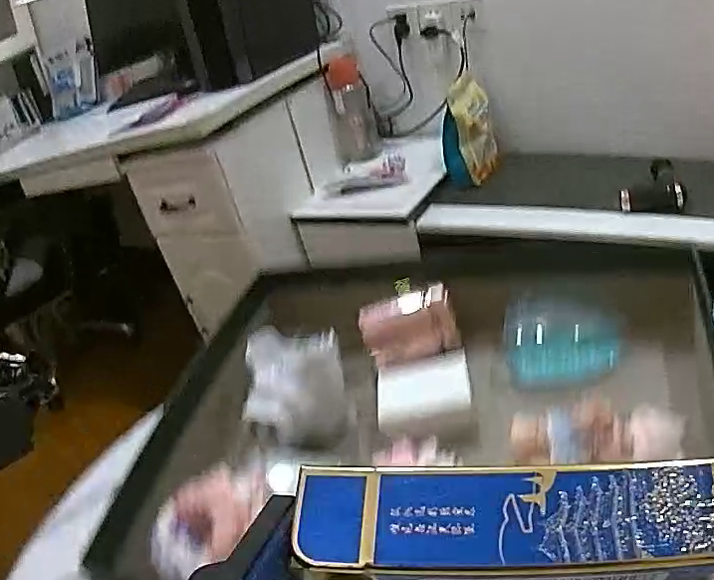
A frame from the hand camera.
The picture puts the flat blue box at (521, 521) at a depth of 9.4 cm.
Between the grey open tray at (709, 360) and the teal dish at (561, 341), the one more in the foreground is the grey open tray.
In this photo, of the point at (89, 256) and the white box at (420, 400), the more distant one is the point at (89, 256).
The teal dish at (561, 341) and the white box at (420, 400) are 8.6 cm apart.
